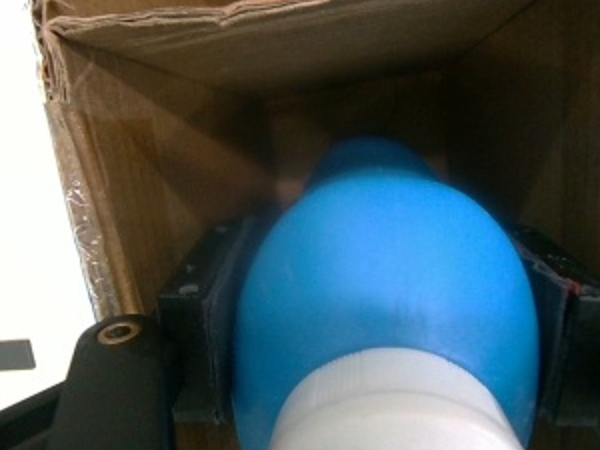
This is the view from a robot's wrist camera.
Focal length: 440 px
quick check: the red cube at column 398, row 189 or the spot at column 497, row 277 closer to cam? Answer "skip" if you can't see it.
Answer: skip
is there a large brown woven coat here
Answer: Nope
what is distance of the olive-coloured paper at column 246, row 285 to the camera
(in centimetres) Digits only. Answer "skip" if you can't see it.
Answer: skip
How far away from the viewer does the spot at column 597, row 219 sit, in centimetres? Digits only.
Answer: 8
Please estimate how far the box at column 143, row 169 lies from the spot at column 309, row 123. (in centimetres) Digits only. Answer "skip" if you can't see it.
Answer: 14
